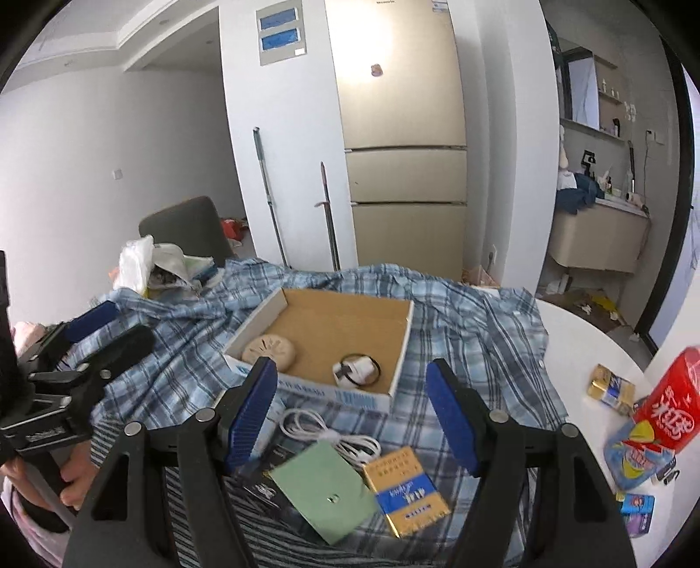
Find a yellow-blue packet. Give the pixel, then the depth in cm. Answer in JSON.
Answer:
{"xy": [405, 487], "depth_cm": 20.1}

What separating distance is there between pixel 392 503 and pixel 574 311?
193.7 centimetres

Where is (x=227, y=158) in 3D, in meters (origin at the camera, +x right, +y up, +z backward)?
(-1.621, 1.785, -3.008)

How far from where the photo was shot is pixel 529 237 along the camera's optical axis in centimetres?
113.1

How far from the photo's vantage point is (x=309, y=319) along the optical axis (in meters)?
0.465

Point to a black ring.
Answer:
(355, 369)

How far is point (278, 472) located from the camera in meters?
0.215

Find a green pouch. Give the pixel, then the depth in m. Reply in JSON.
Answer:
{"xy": [324, 485], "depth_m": 0.211}

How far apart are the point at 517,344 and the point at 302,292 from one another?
14.36 inches

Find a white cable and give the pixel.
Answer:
(328, 433)

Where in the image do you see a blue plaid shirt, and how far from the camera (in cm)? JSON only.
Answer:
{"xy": [481, 332], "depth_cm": 37.3}

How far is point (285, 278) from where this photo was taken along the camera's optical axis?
0.596 meters

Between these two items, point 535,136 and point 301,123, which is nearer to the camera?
point 535,136

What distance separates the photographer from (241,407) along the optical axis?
0.258 ft

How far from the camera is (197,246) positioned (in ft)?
3.073

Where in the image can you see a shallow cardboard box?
[401, 345]

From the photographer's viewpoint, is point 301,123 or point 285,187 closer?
point 301,123

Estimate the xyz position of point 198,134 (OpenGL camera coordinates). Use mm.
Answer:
(-1826, 1916, -2475)

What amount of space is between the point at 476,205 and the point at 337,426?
1667mm

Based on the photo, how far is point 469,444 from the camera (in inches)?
2.60

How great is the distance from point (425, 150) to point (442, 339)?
0.908 meters

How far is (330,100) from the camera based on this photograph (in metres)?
1.340

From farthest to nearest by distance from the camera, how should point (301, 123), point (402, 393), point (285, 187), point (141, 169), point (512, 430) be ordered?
point (141, 169) > point (285, 187) > point (301, 123) > point (402, 393) > point (512, 430)
